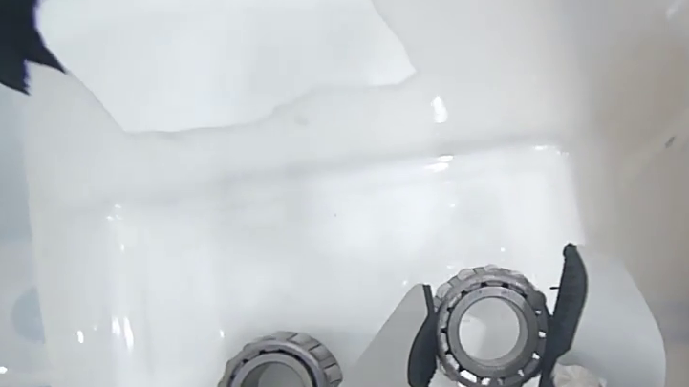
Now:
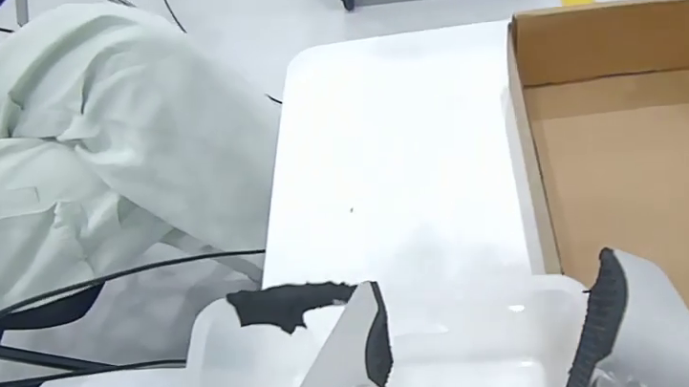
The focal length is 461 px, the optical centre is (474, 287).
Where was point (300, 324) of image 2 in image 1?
[39, 54]
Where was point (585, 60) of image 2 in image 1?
out of view
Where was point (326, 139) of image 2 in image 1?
out of view
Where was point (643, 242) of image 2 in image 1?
out of view
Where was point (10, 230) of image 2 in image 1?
out of view
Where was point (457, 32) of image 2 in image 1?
out of view
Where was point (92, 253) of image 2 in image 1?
out of view
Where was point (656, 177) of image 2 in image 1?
out of view
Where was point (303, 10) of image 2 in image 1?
out of view
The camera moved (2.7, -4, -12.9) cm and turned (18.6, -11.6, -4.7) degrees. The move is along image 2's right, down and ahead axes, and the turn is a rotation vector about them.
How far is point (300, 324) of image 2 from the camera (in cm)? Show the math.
Same point in image 1: (39, 54)
Lens distortion: too large to triangulate
Depth by eye ~ 24.1 cm
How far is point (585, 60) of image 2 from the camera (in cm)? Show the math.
Same point in image 1: out of view, so can't triangulate
Depth by eye ~ 36.7 cm
